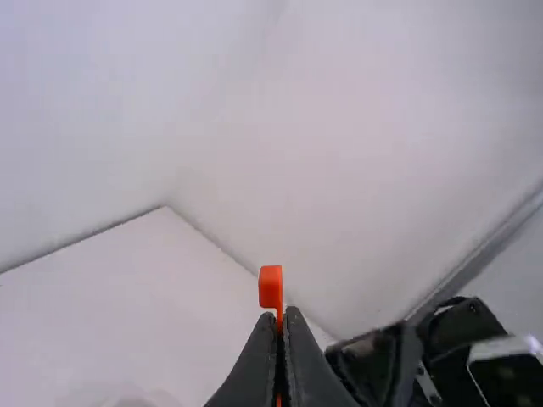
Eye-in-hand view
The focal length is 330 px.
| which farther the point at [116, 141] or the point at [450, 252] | point at [450, 252] |
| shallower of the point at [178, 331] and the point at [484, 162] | point at [178, 331] |
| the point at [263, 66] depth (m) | 0.897 |
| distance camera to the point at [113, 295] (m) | 0.640 |
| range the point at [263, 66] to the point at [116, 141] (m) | 0.464 |
